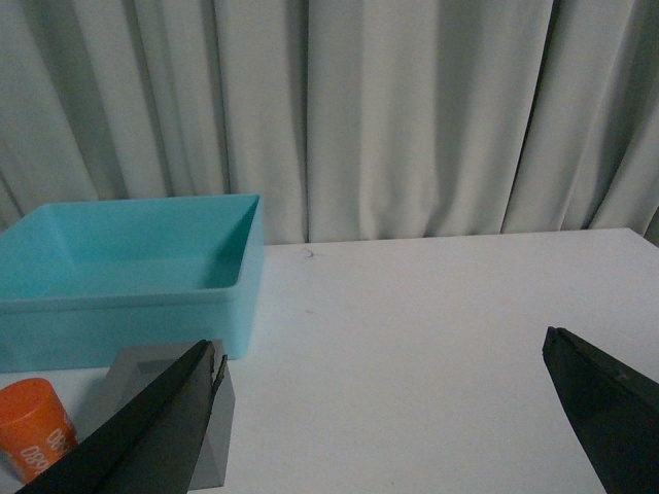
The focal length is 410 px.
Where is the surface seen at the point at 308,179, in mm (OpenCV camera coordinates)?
(-33, -110, 622)

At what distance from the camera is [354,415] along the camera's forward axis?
39.6cm

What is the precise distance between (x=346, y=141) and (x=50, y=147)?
1.360 ft

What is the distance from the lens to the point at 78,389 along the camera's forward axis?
42.9 centimetres

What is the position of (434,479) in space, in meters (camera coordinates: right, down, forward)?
(0.087, 0.190, 0.340)

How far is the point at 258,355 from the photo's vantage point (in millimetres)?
467

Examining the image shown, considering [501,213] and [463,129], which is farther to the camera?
[501,213]

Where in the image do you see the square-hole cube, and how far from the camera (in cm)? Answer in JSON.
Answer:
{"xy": [152, 360], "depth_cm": 35.1}

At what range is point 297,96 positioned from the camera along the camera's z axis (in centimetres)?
55.7

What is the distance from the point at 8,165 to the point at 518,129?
2.378 ft

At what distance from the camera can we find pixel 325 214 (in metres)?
0.654

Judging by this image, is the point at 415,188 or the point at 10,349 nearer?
the point at 10,349

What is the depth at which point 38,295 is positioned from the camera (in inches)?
22.02

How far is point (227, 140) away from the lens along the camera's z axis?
22.69 inches

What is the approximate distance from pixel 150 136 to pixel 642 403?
0.615 meters

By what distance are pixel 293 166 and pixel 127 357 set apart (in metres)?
0.357

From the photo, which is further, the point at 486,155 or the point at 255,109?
the point at 486,155

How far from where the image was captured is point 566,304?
53.2cm
